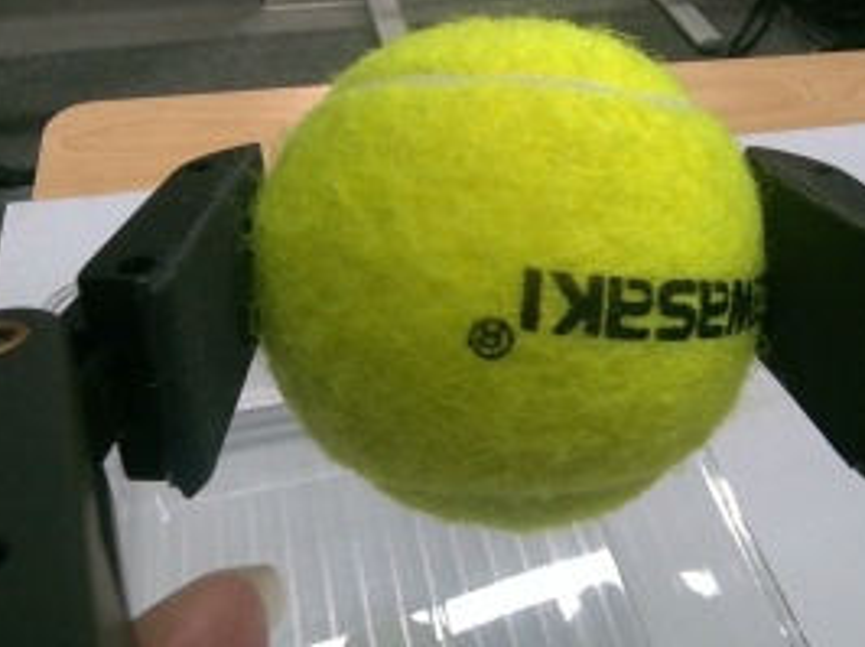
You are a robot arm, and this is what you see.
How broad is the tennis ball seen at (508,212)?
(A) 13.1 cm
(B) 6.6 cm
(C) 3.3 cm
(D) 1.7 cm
(B)
